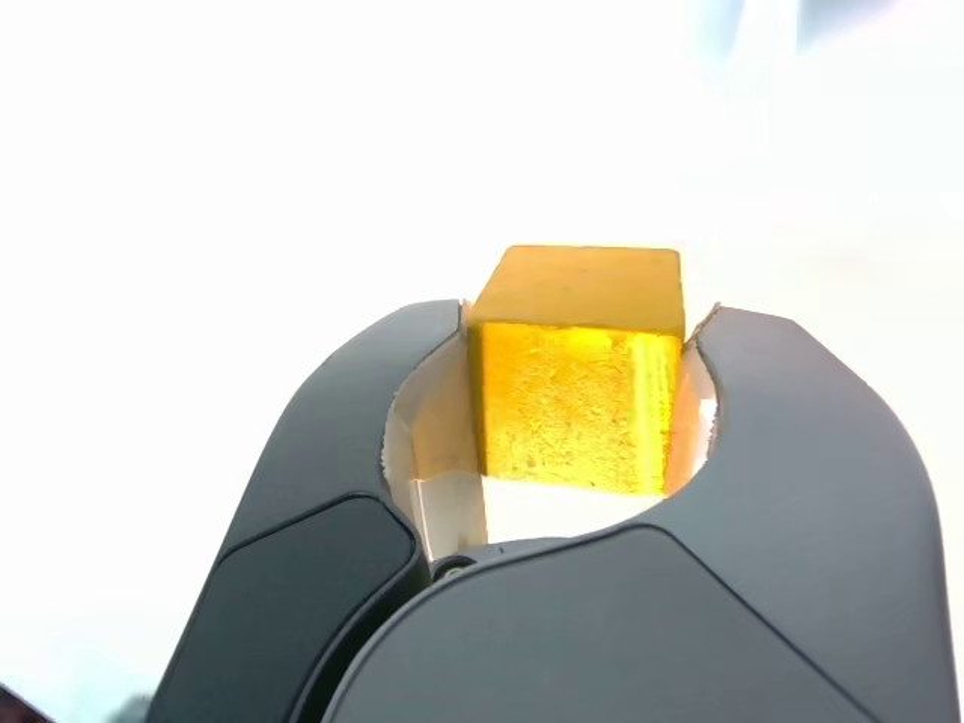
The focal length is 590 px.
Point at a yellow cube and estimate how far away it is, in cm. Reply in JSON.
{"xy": [577, 327], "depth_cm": 10.1}
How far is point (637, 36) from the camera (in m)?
0.130
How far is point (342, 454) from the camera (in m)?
0.080
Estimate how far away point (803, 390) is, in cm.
7.8
